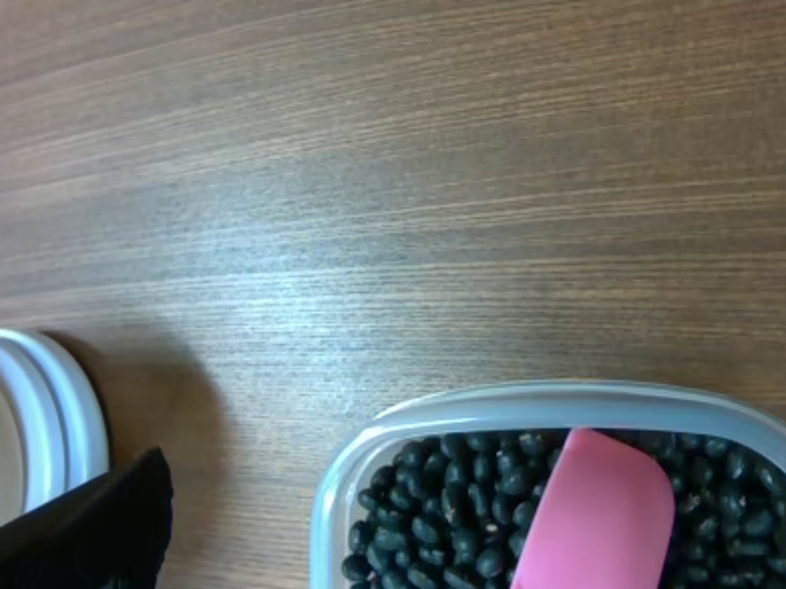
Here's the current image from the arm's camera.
On the wrist cam picture, the beans at <435, 507> is away from where the fingers aim, vertically, by 0.086 m down.
The along-axis distance from the fingertips to the beans at <435, 507> works out to 0.081 m.
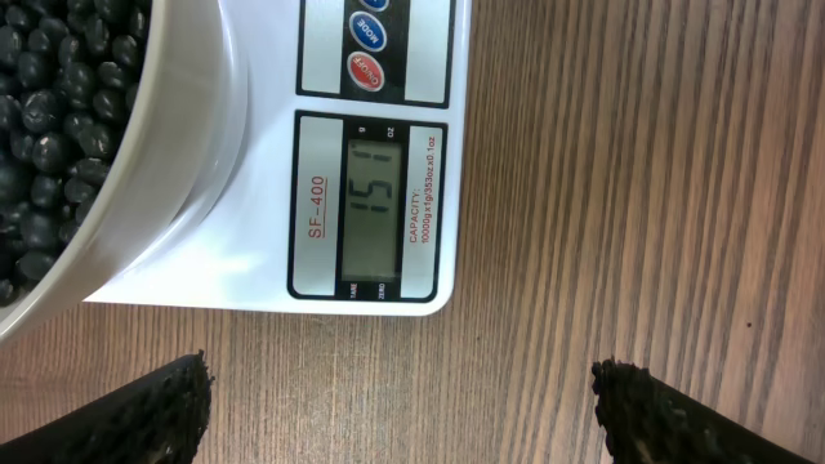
On the wrist cam picture, the bowl at <166, 168> is away from where the fingers aim, vertically, by 0.045 m up.
The along-axis distance from the fingertips to the bowl at <166, 168> works out to 0.016 m.
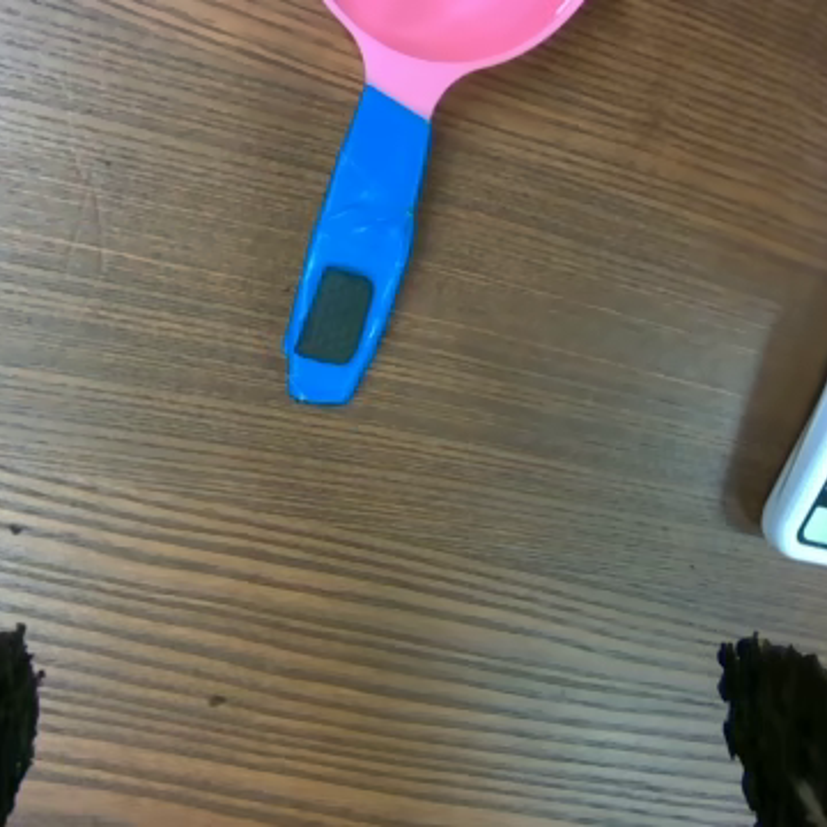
On the wrist cam picture, the handle at <352, 276> is away from where the fingers aim, vertically, by 0.021 m up.
The along-axis distance from the fingertips to the handle at <352, 276> works out to 0.114 m.
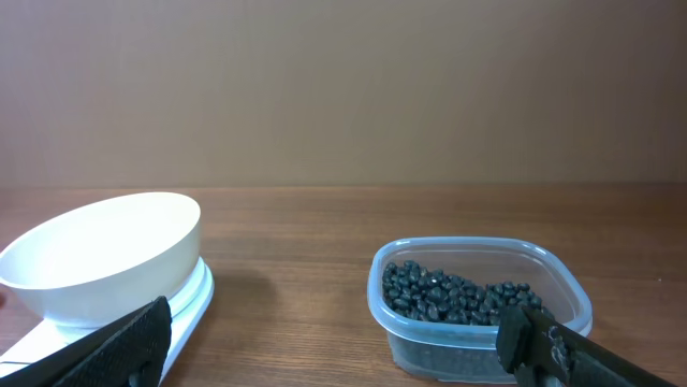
The along-axis distance from the fingertips to the bowl at <108, 253> works out to 0.238 m.
